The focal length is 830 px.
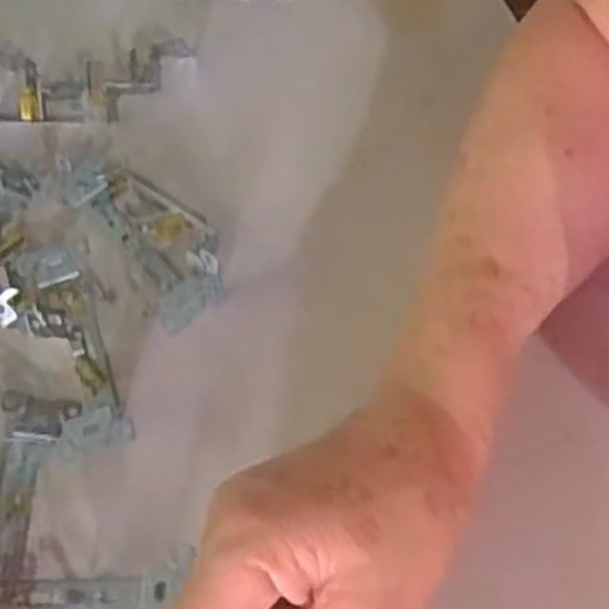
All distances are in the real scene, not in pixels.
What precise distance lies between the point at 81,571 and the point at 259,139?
0.227 m

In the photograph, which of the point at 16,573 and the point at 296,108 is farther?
the point at 296,108

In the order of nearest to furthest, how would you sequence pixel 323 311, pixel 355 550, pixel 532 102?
pixel 355 550
pixel 532 102
pixel 323 311

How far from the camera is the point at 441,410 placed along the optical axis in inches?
11.70

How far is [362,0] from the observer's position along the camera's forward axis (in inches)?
19.25

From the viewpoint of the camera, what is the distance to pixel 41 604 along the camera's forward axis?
36.3 cm

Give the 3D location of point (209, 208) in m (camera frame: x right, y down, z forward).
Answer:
(-0.048, -0.050, 0.434)

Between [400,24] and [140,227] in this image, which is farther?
[400,24]

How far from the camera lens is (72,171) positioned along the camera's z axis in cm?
42.5

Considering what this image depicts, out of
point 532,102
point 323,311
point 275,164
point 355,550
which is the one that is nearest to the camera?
point 355,550

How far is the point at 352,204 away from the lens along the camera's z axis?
42.0 cm

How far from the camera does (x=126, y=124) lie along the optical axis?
46.1cm

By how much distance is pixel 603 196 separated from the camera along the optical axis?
1.133 feet

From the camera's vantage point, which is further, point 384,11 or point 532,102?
point 384,11

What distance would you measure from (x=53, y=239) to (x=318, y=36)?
187mm

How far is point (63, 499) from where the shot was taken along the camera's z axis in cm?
37.9

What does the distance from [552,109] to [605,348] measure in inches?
4.53

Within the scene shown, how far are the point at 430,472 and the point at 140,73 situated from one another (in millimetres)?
286

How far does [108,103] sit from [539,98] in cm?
23.6

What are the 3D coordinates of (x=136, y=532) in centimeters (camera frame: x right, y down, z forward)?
(-6.8, 9.5, 37.0)

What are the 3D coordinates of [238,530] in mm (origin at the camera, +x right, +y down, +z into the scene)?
(-20, 71, 273)

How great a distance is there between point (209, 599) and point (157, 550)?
0.103m

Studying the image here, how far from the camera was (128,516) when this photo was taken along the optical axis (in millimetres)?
373
